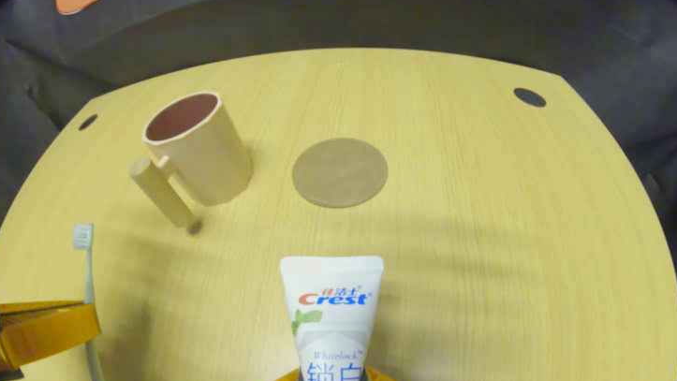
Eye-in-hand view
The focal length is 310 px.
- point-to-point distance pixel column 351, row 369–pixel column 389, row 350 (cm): 11.4
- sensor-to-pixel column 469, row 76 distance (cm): 46.7
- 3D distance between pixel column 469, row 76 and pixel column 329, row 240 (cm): 42.4
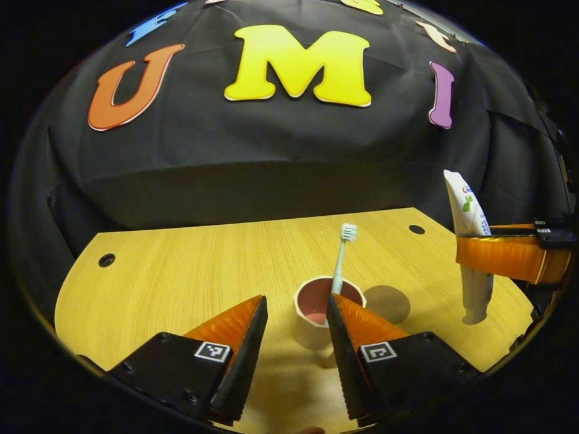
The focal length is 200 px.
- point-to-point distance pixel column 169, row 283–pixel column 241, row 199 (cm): 28.0
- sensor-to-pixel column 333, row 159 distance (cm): 46.2
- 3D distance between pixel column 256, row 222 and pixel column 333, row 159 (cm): 27.7
